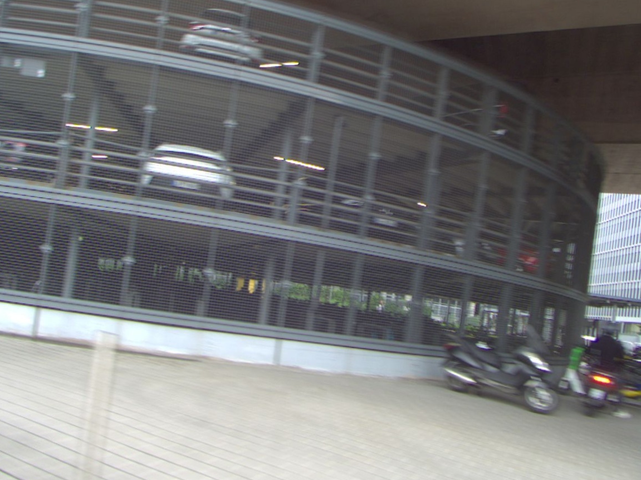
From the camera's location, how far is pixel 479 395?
10207 mm

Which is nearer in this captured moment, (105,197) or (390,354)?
(105,197)

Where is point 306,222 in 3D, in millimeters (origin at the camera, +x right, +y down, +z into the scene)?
(-289, -314, 10183)

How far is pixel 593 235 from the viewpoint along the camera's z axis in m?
17.1

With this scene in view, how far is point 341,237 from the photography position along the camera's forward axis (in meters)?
10.5

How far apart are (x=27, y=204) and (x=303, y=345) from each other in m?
6.03

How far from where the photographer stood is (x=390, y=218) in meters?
11.2

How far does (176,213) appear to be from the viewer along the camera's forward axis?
9.55 metres

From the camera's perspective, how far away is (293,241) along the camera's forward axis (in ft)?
33.9

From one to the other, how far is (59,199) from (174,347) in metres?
3.17

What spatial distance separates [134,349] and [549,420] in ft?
22.4

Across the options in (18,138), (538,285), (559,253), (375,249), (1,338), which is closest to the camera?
(1,338)

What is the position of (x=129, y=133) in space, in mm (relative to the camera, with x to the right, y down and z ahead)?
(-5365, -2884, 15161)

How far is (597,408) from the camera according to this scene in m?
9.93

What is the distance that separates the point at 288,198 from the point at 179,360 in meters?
3.48

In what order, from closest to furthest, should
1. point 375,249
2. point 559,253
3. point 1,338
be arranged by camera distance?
point 1,338
point 375,249
point 559,253

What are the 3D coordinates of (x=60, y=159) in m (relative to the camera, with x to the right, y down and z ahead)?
(-4.54, -1.35, 9.28)

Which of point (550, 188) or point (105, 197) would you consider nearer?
point (105, 197)

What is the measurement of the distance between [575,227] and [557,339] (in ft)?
9.54

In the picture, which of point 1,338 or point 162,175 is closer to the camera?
point 1,338

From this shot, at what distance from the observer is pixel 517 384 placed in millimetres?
9450

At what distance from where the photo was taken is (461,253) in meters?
12.2

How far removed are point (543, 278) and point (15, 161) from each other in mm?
12074
